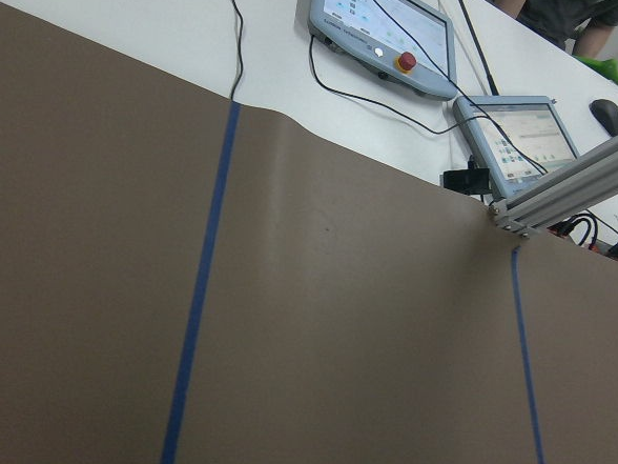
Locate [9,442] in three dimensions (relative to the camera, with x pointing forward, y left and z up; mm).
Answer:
(321, 195, -137)

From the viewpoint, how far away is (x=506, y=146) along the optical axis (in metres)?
0.880

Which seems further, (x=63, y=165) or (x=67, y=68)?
(x=67, y=68)

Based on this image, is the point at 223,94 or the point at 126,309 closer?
the point at 126,309

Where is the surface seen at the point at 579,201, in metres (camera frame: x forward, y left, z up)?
(0.574, -0.322, 0.036)

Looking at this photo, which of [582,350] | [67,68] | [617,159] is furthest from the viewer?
[582,350]

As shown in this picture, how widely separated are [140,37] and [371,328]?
0.464 meters

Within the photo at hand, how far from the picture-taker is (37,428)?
1.085 ft

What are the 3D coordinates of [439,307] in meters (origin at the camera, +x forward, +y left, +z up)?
(0.545, -0.147, -0.085)

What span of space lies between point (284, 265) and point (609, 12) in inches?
66.92

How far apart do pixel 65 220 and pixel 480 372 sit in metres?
0.440

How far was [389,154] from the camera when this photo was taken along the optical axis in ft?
2.514

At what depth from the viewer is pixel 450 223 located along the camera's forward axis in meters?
0.610

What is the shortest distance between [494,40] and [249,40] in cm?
63.3

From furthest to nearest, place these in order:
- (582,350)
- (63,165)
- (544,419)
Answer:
(582,350)
(544,419)
(63,165)

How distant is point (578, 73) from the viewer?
1232 millimetres

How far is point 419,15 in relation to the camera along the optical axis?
2.997 ft

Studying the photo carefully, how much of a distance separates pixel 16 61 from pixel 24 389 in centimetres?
27.6

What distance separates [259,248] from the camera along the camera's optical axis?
0.465 meters

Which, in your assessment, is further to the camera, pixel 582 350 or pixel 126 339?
pixel 582 350

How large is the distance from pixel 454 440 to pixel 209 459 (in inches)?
9.81

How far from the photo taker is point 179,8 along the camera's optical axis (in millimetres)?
679

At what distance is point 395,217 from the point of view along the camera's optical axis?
568 millimetres
